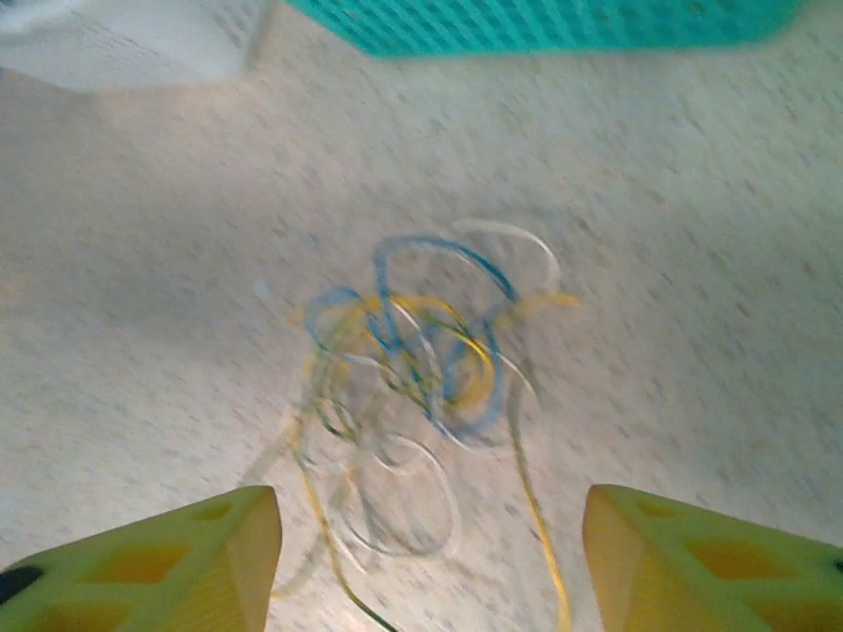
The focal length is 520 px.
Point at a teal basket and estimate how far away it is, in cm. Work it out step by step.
Pixel: (385, 26)
Opposite edges: (328, 28), (779, 28)
Span in the image = 779 - 328 = 451 px
Actual span: about 18.5 cm
Depth = focal length * actual span / span in the image = 520 * 18.5 / 451 = 21.3 cm
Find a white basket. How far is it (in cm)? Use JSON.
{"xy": [74, 45], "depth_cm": 29.0}
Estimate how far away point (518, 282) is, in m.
0.21
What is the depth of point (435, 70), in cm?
25.9
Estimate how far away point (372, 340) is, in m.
0.23
